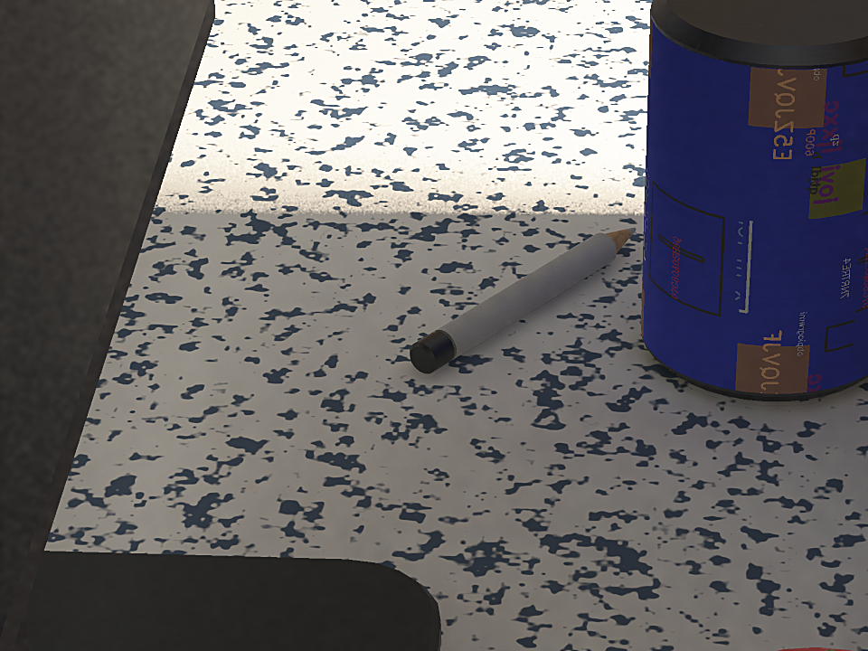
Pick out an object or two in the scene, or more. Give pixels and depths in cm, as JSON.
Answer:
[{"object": "pen", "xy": [516, 300], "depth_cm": 87.1}]

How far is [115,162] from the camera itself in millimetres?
712

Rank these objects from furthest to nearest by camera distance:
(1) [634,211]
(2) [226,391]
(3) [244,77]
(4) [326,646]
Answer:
(3) [244,77] > (1) [634,211] > (2) [226,391] > (4) [326,646]

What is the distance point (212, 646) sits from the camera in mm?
716

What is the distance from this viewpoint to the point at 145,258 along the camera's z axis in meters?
0.915

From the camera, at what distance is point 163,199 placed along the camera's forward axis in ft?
3.117

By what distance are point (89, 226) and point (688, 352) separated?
21.9cm

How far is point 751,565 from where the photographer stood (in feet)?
2.502

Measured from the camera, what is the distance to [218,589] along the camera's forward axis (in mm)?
738

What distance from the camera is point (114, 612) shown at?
28.70 inches

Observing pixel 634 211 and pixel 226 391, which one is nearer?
pixel 226 391

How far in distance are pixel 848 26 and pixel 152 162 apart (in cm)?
19.1

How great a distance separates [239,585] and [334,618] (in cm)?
2.9

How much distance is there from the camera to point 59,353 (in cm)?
64.5

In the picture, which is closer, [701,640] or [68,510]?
[701,640]

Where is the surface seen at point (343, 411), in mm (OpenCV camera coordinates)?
(-26, 24, 832)

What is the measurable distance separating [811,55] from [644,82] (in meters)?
0.247

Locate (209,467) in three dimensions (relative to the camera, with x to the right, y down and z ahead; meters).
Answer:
(-0.062, 0.039, 0.807)
